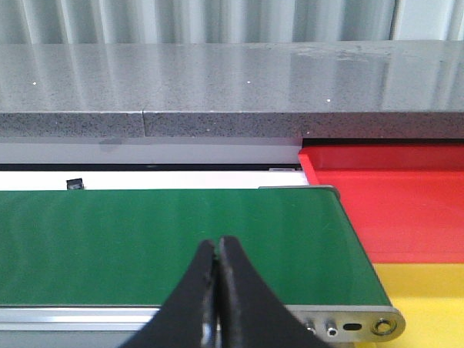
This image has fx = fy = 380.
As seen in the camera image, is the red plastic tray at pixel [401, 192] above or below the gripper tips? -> above
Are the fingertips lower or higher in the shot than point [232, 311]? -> higher
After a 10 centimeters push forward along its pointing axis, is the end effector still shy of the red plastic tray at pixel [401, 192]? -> yes
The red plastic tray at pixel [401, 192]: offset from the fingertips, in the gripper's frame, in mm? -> right: 234, down: 135 and forward: 351
